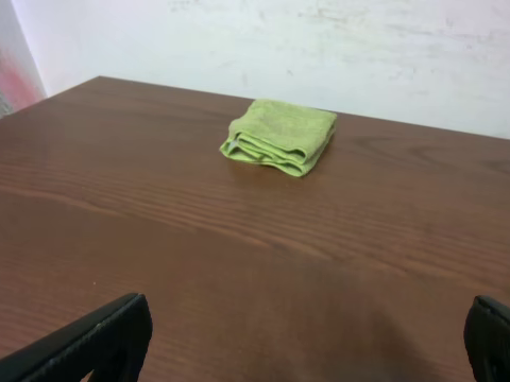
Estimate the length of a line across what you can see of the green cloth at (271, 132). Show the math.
Actual size ≈ 13.0 cm
Opposite edges: (231, 122), (324, 147)
Size in pixels = sqrt((324 - 231)^2 + (147 - 122)^2) = 96 px
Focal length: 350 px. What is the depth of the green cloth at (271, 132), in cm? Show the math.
Distance = focal length * actual size / size in pixels = 350 * 13.0 / 96 = 47.4 cm
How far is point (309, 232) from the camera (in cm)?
35.6
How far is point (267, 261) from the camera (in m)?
0.321
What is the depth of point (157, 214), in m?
0.363
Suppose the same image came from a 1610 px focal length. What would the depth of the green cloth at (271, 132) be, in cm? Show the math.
Distance = focal length * actual size / size in pixels = 1610 * 13.0 / 96 = 218.0 cm
